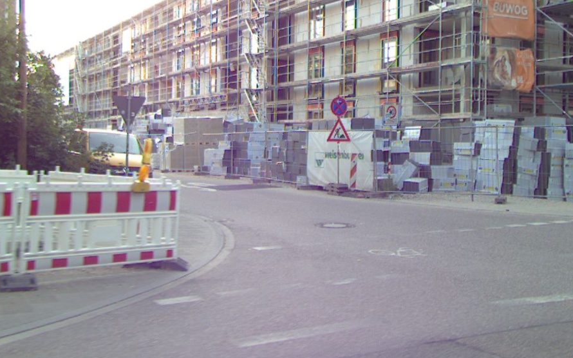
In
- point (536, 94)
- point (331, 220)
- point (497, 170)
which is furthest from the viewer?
point (536, 94)

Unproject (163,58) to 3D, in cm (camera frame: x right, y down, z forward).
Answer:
(-1078, -1013, 5440)

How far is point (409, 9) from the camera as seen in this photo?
2811 centimetres

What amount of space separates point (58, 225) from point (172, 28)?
4586 cm

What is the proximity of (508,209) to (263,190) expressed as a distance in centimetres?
720

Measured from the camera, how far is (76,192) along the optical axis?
7.30 m

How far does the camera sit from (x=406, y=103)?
93.4 feet

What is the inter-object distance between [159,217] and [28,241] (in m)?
1.75

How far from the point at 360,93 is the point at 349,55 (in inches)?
80.3

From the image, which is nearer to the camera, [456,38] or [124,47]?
[456,38]

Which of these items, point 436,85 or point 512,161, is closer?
point 512,161

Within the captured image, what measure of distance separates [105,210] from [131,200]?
419 mm

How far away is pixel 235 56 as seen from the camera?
4087cm

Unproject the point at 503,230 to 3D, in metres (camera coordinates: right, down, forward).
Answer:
(3.88, 0.87, 11.93)

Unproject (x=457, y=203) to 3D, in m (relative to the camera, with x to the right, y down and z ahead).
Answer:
(4.16, 0.57, 16.19)

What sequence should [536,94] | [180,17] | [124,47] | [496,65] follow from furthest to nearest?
[124,47], [180,17], [536,94], [496,65]

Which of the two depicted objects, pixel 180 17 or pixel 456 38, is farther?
pixel 180 17

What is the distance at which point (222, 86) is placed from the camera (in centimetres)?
4114

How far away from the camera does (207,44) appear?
4555 cm

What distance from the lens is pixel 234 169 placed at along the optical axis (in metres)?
28.1

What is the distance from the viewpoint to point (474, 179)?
22334mm

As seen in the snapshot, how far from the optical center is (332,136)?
1991 centimetres

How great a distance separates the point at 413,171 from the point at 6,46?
1297 centimetres
